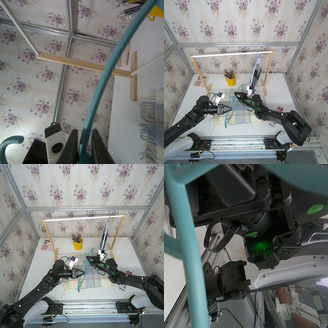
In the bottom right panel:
What's the depth to the point at <218, 289>?
473 mm

Camera-to-point at <270, 283> range?
447 mm

In terms of depth, which comes first from the camera: the point at <307, 247> or the point at <276, 287>?
the point at <307, 247>

